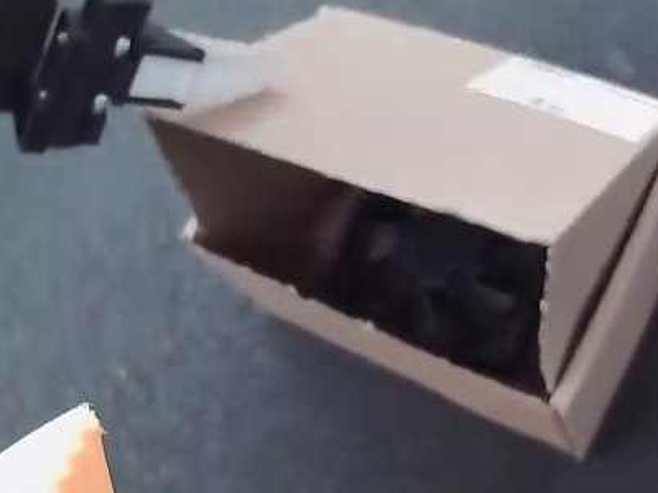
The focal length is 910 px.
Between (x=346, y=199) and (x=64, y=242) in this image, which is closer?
(x=346, y=199)

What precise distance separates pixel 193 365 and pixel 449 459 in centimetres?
14.1

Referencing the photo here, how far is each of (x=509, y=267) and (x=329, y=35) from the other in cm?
12.8

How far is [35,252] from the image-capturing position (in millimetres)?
522

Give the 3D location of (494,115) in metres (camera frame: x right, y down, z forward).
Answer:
(0.057, -0.046, 0.312)

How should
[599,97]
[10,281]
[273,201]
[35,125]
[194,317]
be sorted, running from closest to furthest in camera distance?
[35,125] → [599,97] → [273,201] → [194,317] → [10,281]

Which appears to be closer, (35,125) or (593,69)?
(35,125)

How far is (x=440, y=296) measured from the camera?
0.395 m

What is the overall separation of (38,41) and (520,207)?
0.165m

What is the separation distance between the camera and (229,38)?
53.7 centimetres

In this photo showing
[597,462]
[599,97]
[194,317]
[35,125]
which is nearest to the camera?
[35,125]

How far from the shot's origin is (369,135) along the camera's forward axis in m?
0.308

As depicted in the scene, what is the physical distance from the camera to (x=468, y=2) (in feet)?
1.599

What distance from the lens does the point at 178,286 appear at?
0.474m

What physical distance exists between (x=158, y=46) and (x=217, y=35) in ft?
0.841

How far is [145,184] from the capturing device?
511 millimetres

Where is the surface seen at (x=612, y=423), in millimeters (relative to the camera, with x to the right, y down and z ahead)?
(121, 75, 369)

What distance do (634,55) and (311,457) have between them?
25.9 cm

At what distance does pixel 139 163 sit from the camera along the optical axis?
0.520 m

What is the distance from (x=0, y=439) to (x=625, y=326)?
0.345 metres

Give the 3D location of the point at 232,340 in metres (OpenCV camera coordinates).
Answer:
(-0.048, 0.047, 0.449)

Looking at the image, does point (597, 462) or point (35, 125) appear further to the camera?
point (597, 462)

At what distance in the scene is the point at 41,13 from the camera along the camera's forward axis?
0.272 meters
